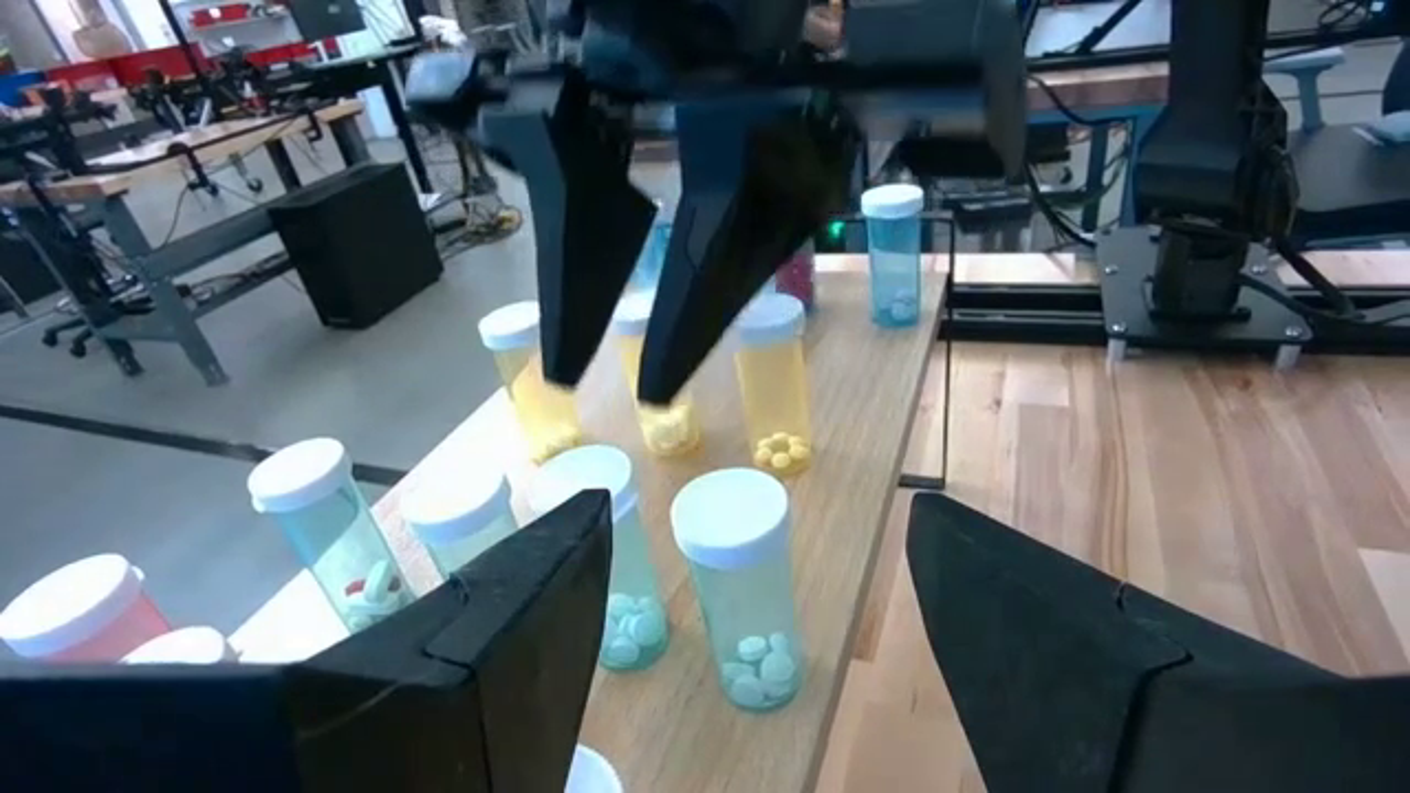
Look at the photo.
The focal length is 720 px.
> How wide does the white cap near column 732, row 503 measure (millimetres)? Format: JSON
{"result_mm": 25}
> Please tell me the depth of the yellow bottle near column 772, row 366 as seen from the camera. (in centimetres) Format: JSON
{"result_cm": 24.0}
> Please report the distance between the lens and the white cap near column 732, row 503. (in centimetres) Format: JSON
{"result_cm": 15.8}
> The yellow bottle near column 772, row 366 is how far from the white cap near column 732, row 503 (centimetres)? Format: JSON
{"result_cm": 9.0}
